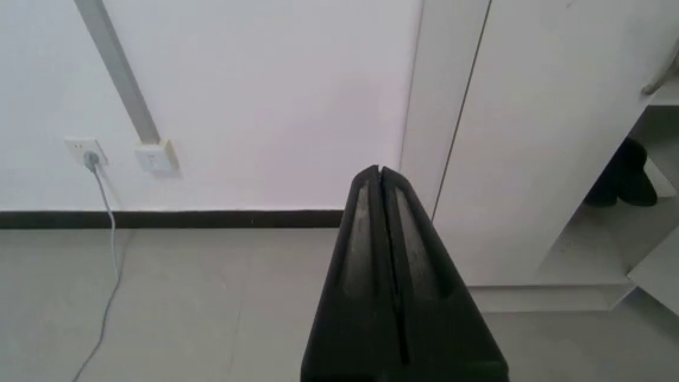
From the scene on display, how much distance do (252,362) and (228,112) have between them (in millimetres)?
484

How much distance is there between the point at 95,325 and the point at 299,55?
2.241 feet

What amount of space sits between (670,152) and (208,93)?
32.13 inches

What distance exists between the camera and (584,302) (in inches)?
32.95

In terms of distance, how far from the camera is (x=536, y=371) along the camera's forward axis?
2.479 ft

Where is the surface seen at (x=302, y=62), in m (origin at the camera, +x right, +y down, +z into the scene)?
(-0.063, -0.220, 0.667)

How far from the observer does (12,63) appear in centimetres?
66.1

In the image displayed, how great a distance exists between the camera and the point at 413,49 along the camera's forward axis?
65.1cm

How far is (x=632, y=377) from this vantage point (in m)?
0.75

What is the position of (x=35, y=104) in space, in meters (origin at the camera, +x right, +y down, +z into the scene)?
(-0.556, -0.158, 0.714)

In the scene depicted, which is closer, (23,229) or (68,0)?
(68,0)

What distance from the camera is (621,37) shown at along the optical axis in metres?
0.38

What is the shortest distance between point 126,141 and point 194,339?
1.377 ft

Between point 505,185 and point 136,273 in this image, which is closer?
point 505,185

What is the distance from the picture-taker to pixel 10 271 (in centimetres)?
87.5

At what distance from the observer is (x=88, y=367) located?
747 mm

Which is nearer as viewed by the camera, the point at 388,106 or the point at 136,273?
the point at 388,106

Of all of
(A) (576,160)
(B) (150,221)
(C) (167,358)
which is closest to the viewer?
(A) (576,160)

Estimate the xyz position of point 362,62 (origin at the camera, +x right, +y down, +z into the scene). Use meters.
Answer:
(0.039, -0.221, 0.668)

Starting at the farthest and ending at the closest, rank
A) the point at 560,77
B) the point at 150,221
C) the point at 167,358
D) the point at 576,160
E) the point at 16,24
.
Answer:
the point at 150,221, the point at 167,358, the point at 16,24, the point at 576,160, the point at 560,77

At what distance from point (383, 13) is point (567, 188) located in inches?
15.09

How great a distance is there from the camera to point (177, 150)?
2.605 feet

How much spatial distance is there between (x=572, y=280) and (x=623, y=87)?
17.99 inches
